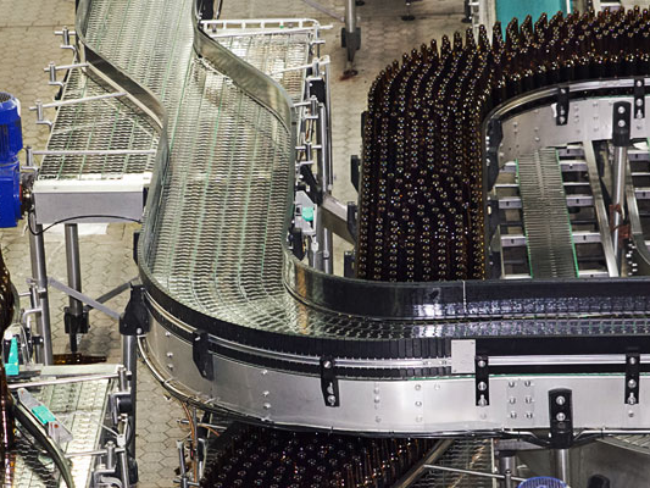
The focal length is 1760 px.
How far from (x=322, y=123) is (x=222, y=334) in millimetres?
3891

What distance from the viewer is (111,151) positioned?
12.3 meters

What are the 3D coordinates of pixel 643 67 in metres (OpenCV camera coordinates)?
(2.39, -1.33, 13.45)

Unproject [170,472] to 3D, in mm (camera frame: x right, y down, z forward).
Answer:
(-1083, 1601, 12319)

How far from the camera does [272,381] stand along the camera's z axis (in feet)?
31.9

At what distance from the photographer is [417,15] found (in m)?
19.8

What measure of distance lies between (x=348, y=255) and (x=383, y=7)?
870 cm

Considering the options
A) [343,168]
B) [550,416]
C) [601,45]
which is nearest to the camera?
[550,416]

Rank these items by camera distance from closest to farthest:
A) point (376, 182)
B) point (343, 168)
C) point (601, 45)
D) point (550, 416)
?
point (550, 416), point (376, 182), point (601, 45), point (343, 168)

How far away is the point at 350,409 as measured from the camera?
968 centimetres

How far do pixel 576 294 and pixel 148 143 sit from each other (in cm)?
397

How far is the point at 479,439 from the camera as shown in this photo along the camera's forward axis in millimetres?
10440

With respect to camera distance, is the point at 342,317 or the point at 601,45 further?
the point at 601,45

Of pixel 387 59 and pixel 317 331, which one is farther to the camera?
pixel 387 59

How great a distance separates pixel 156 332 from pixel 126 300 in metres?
4.11

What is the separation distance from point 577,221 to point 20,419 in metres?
7.42

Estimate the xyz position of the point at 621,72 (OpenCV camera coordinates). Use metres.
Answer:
(2.24, -1.30, 13.48)

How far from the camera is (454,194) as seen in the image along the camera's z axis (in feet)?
36.4

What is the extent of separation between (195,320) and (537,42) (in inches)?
183

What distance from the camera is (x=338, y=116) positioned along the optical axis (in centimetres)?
1745

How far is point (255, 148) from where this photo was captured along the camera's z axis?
12531 mm

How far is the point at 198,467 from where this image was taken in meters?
10.4

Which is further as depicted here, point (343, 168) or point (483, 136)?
point (343, 168)
